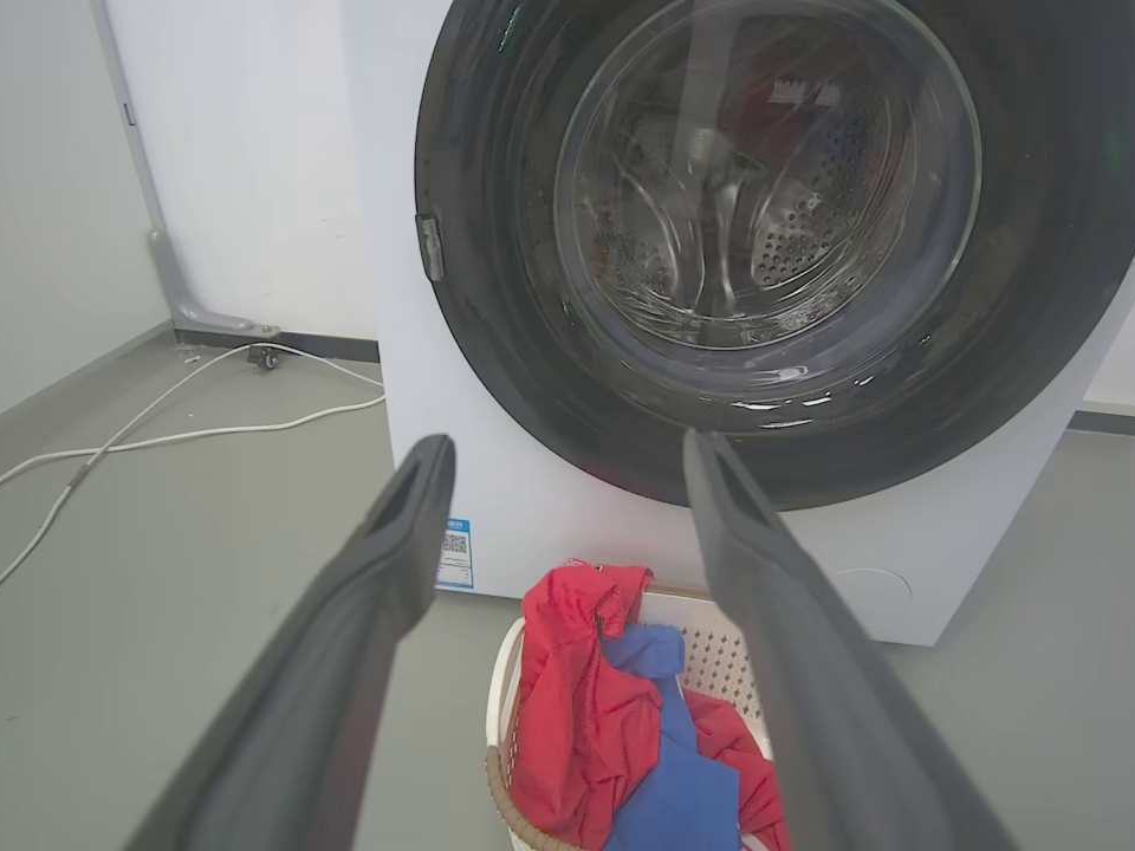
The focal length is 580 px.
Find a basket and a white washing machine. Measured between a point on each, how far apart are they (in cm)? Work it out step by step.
Basket: at (719, 675), depth ~ 57.6 cm
White washing machine: at (756, 220), depth ~ 48.1 cm
Gap in the image plane ~ 42.5 cm
Depth gap = 57.6 - 48.1 = 9.5 cm
Straight-line distance = sqrt(gap in the image plane**2 + depth gap**2) = sqrt(42.5**2 + 9.5**2) = 43.5 cm
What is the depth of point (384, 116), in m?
0.416
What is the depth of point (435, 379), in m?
0.532
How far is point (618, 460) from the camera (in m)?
0.508
